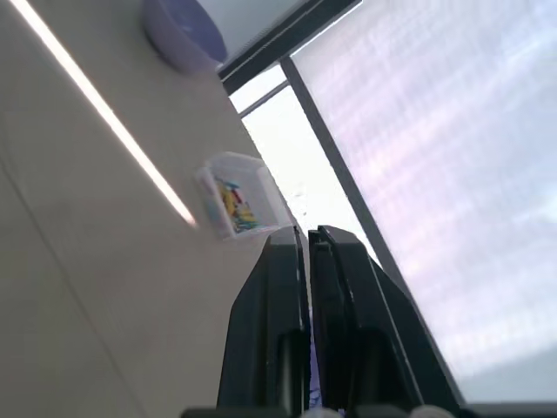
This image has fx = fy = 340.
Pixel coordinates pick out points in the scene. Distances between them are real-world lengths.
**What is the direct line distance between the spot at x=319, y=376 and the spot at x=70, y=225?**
roughly 23.9 cm

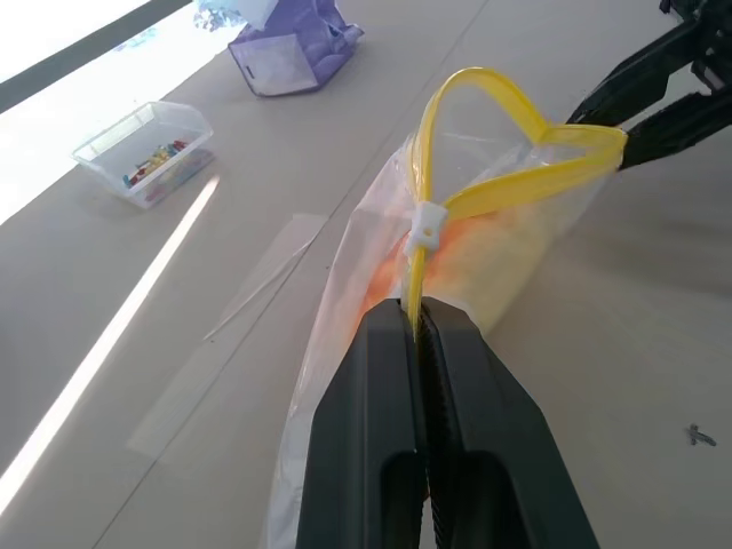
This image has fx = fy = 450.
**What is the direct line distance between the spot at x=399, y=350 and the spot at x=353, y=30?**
roughly 52.1 cm

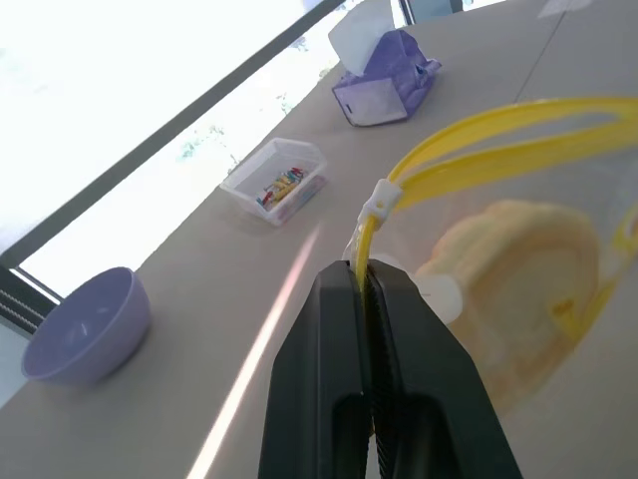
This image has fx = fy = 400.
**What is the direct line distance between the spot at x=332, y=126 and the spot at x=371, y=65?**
roughly 12.2 cm

